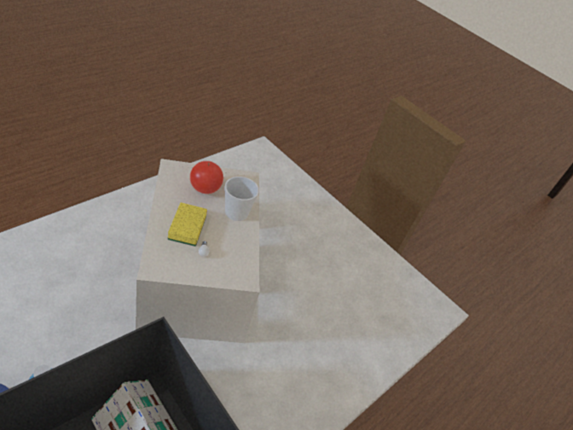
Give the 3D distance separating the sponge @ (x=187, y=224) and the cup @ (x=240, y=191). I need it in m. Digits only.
0.16

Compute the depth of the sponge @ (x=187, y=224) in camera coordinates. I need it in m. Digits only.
1.15

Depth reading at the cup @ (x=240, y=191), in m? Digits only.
1.24

